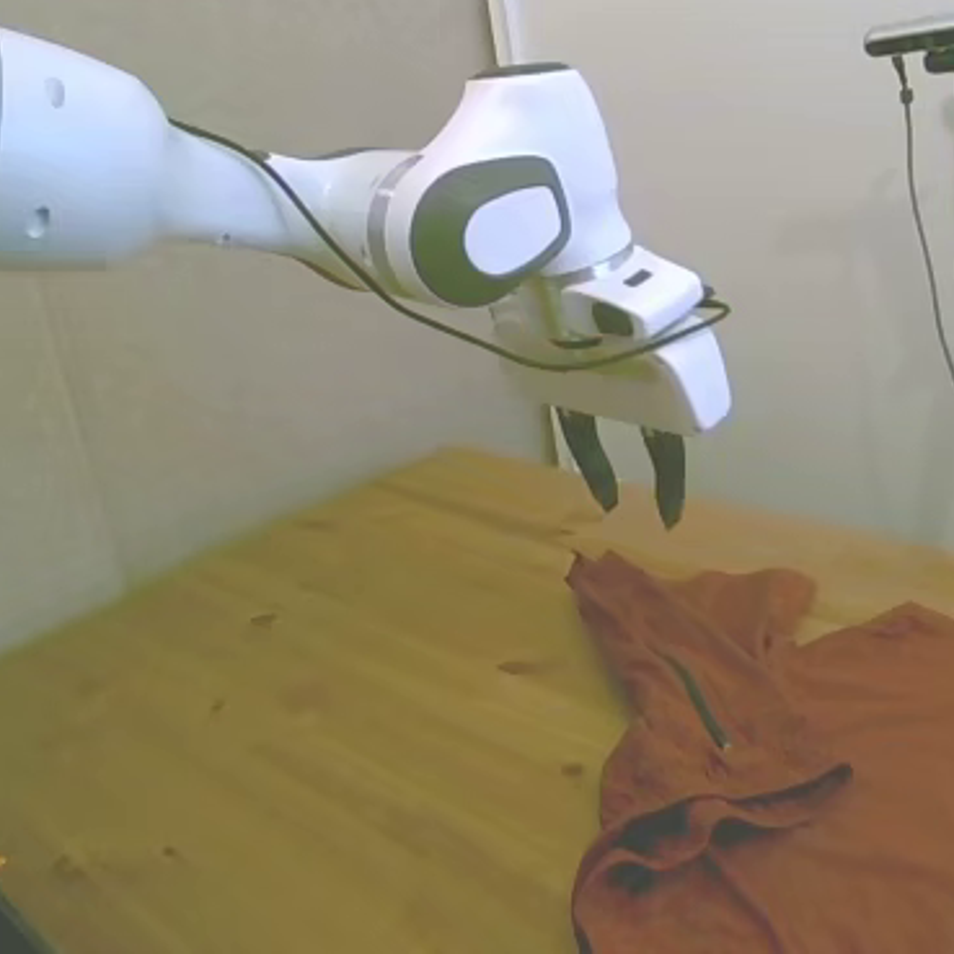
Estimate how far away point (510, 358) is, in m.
0.774
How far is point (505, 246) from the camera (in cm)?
59.7
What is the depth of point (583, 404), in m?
0.741
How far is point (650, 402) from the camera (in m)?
0.691
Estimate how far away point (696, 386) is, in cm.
65.4
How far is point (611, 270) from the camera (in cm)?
66.7
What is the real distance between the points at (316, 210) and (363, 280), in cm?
5.3
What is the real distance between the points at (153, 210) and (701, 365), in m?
0.331
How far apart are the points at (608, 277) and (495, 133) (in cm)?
12.1
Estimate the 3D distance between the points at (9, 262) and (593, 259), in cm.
32.7
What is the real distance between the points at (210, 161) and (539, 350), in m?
0.262
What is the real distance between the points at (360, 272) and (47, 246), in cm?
20.9
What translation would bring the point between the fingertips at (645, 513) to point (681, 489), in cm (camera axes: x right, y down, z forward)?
2.5, -2.3, -3.6
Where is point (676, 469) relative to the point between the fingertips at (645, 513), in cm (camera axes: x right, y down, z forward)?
2.0, -4.0, -5.0
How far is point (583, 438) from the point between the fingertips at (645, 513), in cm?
7.5
